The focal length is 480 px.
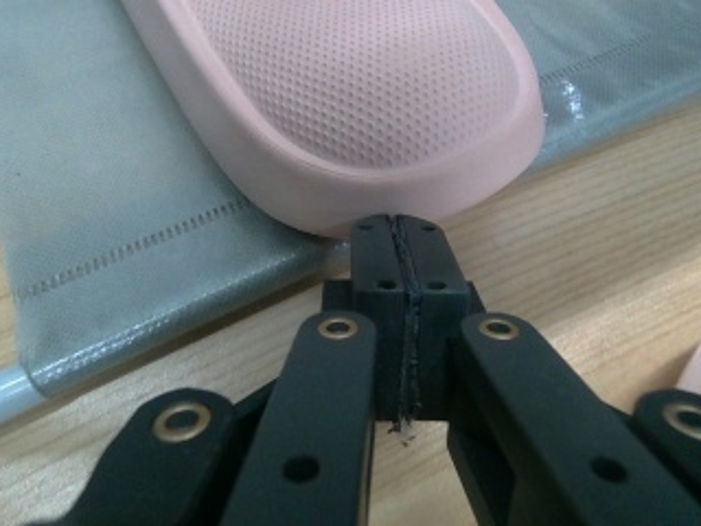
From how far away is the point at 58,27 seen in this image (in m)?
0.163

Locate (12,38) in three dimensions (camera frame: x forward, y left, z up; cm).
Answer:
(16.1, 11.3, 7.5)

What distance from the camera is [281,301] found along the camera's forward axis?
12.7 cm

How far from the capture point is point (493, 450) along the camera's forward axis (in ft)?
0.234

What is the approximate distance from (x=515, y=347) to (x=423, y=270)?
0.022 m

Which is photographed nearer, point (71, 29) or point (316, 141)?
point (316, 141)

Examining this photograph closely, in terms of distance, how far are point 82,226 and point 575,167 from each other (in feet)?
0.480

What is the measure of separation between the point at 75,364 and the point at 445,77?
0.370ft

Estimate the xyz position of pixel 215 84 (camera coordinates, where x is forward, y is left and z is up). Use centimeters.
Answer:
(11.4, 3.2, 4.2)

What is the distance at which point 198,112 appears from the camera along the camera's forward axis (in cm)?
12.4

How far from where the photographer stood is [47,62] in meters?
0.157

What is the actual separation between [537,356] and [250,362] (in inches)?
2.96

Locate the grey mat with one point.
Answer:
(104, 209)

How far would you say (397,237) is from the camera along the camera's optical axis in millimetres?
99

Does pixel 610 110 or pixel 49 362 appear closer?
pixel 49 362

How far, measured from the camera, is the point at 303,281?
13.0 centimetres

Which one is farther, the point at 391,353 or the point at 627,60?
the point at 627,60

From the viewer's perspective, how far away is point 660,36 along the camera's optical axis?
0.168 m
